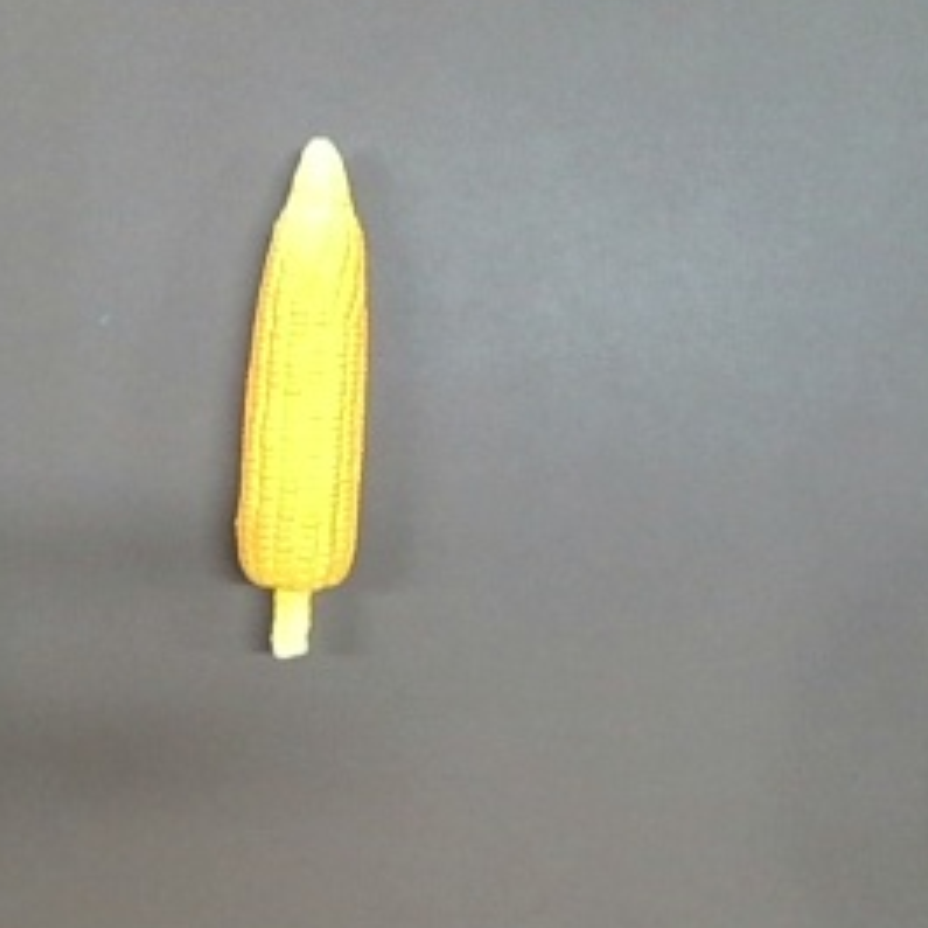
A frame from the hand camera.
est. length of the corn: 21.2 centimeters
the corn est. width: 4.6 centimeters
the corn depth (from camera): 53.2 centimeters
